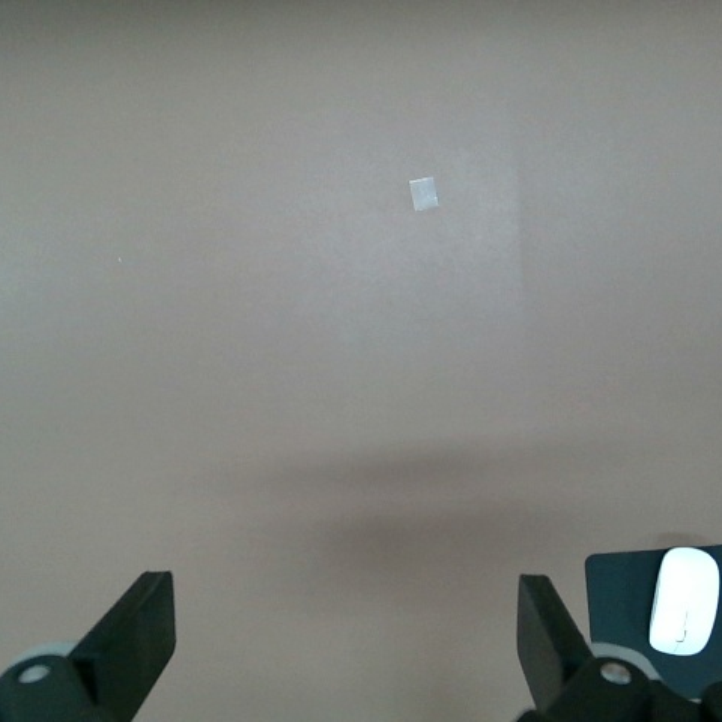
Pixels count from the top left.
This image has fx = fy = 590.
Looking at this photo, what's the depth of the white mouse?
22.3 inches
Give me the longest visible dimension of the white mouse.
4.2 inches
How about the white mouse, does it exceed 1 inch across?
yes
